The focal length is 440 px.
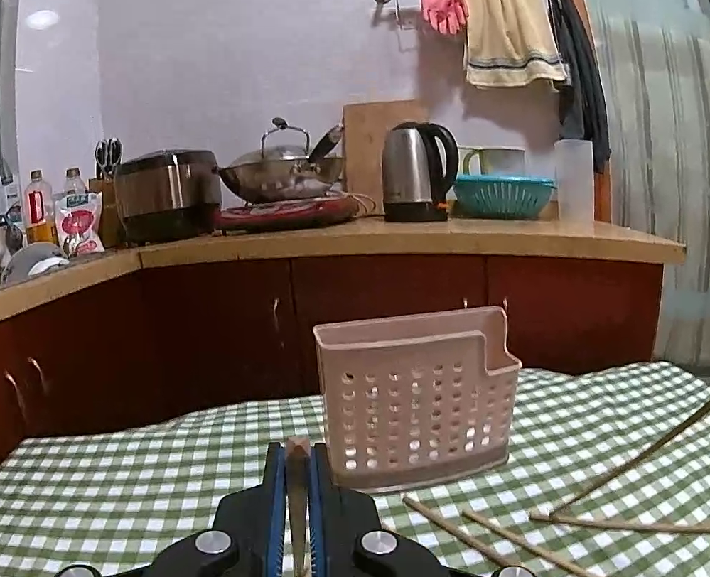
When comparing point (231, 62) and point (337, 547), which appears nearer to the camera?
point (337, 547)

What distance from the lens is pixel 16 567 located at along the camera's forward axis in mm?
230

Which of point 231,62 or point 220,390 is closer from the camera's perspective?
point 220,390

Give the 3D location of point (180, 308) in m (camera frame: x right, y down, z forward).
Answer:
(-0.376, 0.036, 0.896)

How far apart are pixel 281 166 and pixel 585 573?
3.062 ft

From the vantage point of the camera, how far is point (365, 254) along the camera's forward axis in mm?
795

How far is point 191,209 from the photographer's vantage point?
1.032 meters

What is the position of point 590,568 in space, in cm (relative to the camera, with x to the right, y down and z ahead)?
(18.9, 20.0, 24.7)

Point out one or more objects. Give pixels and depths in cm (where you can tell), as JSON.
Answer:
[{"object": "wooden chopstick", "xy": [296, 514]}, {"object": "green checked table", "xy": [100, 501], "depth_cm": 33.9}, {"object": "pale perforated utensil holder", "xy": [416, 398], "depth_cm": 35.2}]

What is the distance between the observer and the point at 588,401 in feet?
1.666

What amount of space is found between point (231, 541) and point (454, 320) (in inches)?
14.31

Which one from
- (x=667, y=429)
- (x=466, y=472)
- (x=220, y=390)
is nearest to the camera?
(x=466, y=472)

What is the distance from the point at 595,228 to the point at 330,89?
86.4 centimetres

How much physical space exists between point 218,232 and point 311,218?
0.288m

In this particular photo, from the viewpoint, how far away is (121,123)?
4.667 feet

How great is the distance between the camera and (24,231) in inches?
37.63

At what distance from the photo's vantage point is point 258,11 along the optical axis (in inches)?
49.20

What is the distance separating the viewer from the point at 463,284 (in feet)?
2.544
